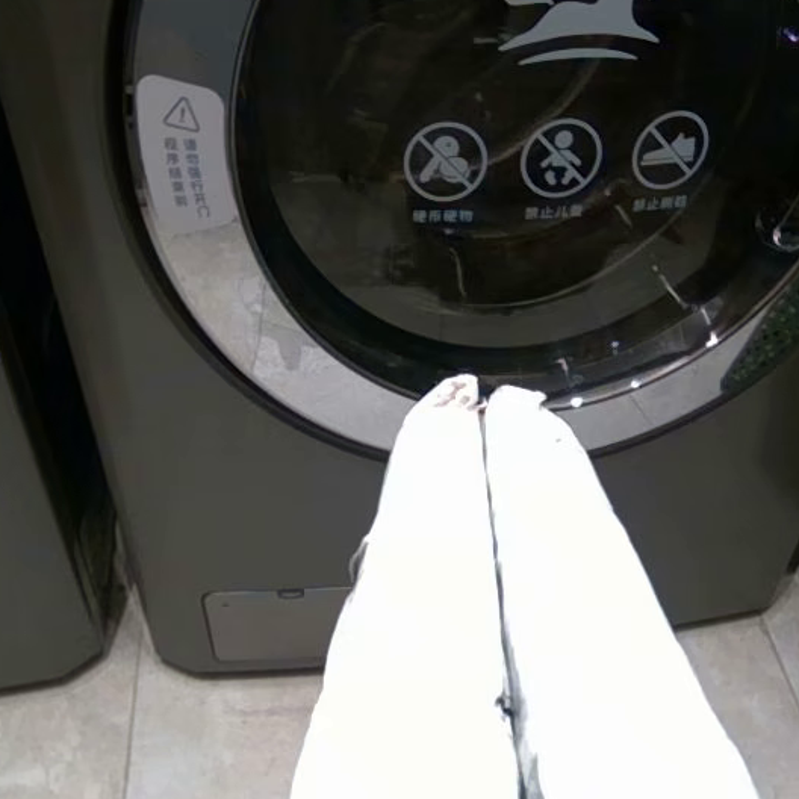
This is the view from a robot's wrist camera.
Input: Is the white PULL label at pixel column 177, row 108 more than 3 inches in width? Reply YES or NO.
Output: NO
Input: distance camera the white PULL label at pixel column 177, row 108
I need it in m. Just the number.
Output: 0.575
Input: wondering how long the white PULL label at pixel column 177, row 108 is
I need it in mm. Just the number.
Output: 90
